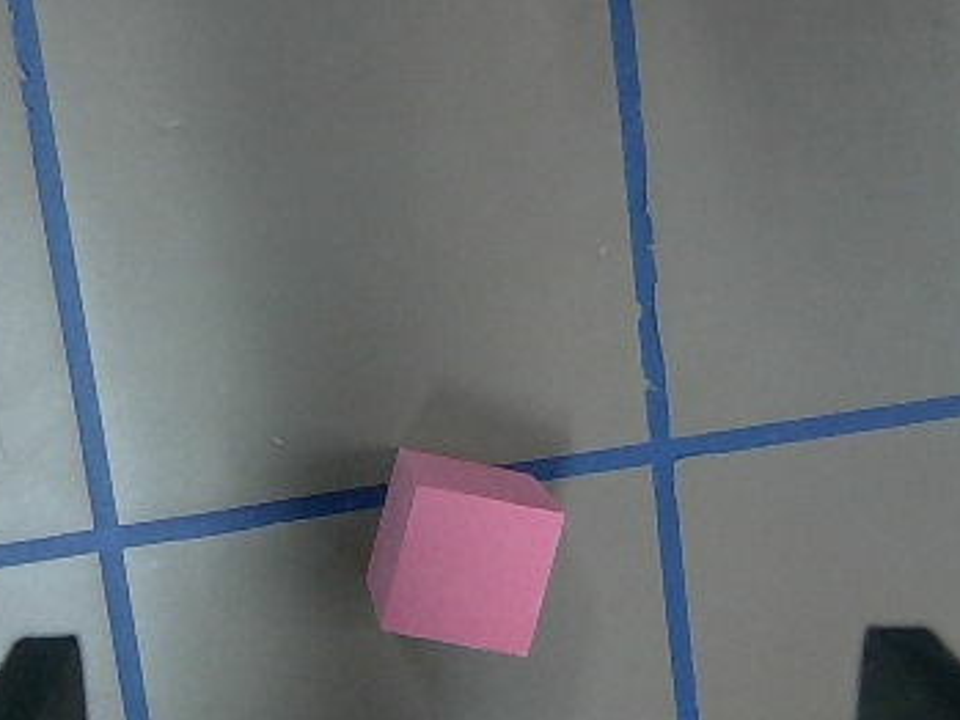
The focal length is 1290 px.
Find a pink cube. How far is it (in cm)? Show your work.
Location: (468, 529)
Endpoints: (377, 533), (548, 576)
Apparent size = √((548 - 377)² + (576 - 533)²) = 176 px
True size ≈ 6.9 cm
Depth = focal length × true size / apparent size = 1290 × 6.9 / 176 = 50.6 cm
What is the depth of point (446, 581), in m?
0.49
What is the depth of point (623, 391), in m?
0.55
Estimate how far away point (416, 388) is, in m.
0.54
